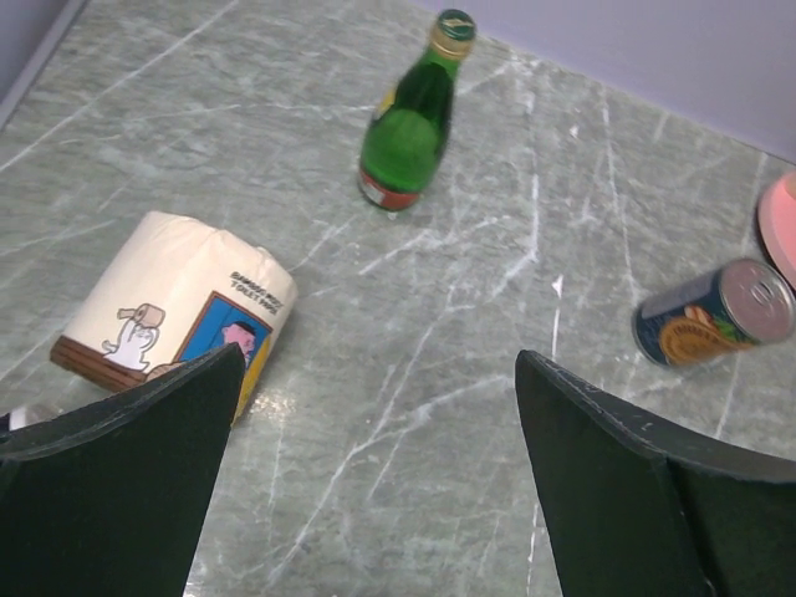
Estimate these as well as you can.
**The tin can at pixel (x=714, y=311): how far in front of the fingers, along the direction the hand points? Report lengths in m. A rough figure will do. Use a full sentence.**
The tin can at pixel (x=714, y=311) lies ahead of the gripper tips, along the gripper axis, by 0.17 m.

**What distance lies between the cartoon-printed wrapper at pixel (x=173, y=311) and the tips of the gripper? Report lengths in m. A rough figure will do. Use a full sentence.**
The straight-line distance between the gripper tips and the cartoon-printed wrapper at pixel (x=173, y=311) is 0.17 m.

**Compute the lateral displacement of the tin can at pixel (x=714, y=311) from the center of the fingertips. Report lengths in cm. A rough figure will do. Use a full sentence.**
To be in line with the tin can at pixel (x=714, y=311), the fingertips should slide 26 cm to the right.

